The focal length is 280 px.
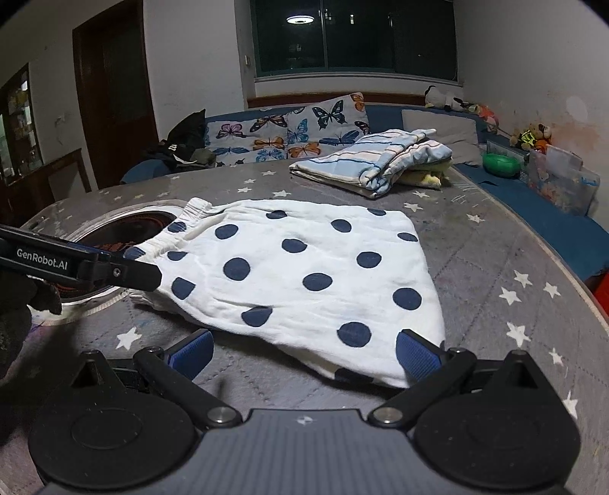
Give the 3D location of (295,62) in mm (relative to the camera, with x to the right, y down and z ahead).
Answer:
(-100, -1957, 2250)

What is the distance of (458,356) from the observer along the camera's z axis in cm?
8.2

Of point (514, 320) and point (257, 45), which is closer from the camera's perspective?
point (514, 320)

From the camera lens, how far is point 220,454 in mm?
42

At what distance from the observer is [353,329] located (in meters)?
0.163

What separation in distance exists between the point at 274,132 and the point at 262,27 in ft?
4.720

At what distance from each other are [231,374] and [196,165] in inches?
64.56

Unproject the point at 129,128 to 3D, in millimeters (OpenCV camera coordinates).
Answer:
(-1624, -1242, 2015)

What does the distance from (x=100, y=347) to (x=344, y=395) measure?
0.199m

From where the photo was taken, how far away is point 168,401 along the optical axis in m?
0.055

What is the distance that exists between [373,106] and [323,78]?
78.4 cm

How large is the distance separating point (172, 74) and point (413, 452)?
99.41 inches

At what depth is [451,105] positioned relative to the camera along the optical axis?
1.736 meters

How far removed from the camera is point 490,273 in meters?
0.232

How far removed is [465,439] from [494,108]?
2.674m

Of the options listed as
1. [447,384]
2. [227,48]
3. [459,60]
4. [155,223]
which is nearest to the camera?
[447,384]

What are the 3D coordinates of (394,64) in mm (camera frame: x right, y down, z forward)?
(894, -1976, 2208)

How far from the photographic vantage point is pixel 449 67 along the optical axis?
2.140m

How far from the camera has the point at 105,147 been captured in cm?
208.0

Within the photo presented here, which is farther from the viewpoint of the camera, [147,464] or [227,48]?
[227,48]

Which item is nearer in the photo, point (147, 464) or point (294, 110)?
point (147, 464)

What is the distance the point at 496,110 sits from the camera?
171.3 centimetres

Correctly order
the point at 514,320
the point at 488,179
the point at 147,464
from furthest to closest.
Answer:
the point at 488,179, the point at 514,320, the point at 147,464
